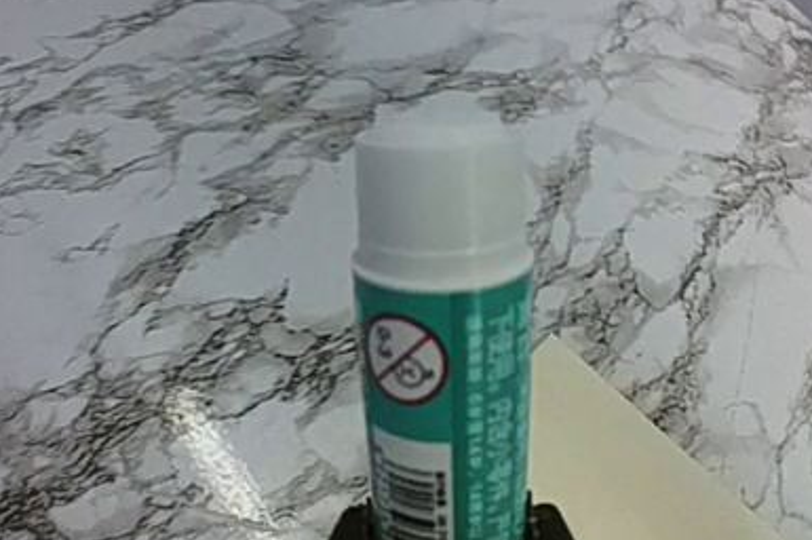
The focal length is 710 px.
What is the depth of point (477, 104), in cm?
44.3
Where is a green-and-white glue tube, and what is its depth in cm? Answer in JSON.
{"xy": [443, 254], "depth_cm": 7.0}
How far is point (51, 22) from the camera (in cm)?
39.5
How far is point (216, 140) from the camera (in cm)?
37.4
